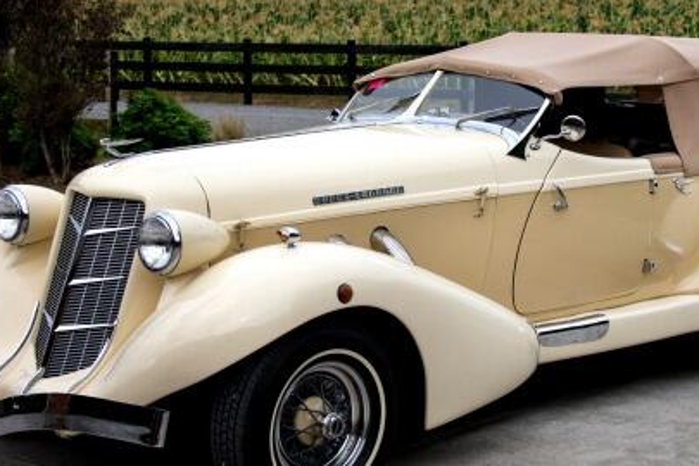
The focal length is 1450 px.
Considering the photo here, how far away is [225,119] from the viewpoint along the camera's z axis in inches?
639

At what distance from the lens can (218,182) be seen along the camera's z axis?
586 centimetres

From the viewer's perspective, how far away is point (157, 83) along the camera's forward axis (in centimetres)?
2544

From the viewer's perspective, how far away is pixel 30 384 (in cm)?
572

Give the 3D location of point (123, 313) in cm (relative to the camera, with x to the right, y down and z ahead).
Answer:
(-87, 31, 565)

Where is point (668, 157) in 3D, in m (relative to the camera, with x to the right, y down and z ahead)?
(1.65, -0.39, 7.44)

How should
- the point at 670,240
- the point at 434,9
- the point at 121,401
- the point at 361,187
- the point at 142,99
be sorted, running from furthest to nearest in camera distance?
the point at 434,9 > the point at 142,99 > the point at 670,240 > the point at 361,187 > the point at 121,401

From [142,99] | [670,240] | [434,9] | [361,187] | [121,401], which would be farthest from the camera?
[434,9]

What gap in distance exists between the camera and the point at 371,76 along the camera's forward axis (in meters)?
7.79

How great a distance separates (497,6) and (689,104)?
79.0ft

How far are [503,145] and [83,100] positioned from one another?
8.37 meters

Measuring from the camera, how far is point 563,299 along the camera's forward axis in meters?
6.89

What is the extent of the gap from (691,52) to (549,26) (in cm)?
2196

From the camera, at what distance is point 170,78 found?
29550 millimetres

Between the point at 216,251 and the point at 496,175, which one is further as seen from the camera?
the point at 496,175

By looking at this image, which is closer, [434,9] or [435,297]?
[435,297]

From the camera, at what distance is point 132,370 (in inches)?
207

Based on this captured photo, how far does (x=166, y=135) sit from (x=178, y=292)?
8.63m

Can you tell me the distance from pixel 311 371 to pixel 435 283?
70 centimetres

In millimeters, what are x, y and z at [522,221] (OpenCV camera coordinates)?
(798, -52, 6684)

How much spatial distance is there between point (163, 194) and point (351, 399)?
1.09 meters

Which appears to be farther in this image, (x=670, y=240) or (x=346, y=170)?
(x=670, y=240)

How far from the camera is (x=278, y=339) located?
531cm
